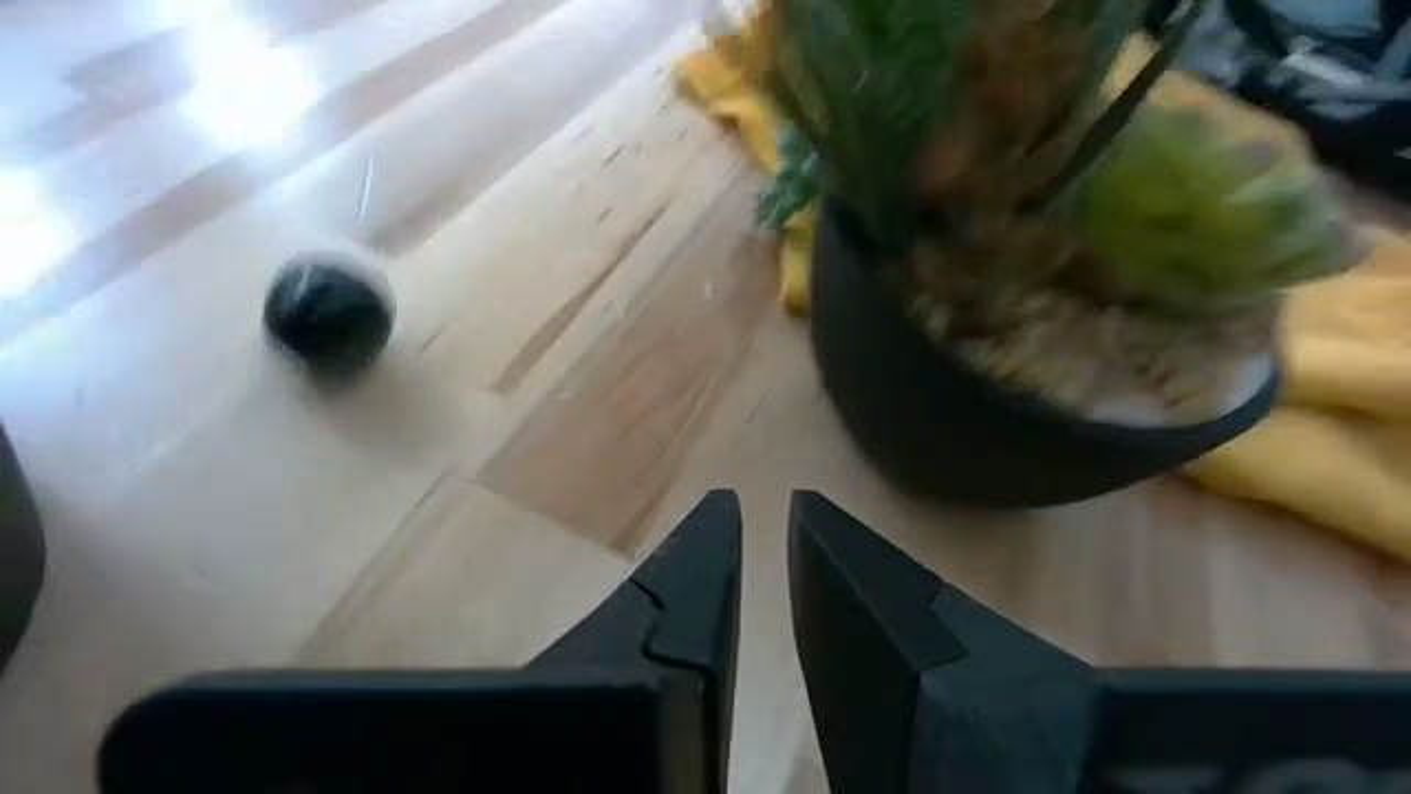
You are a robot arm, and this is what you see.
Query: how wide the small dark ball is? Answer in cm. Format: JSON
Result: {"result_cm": 2.8}
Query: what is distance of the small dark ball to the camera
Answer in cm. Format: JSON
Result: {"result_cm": 15.1}
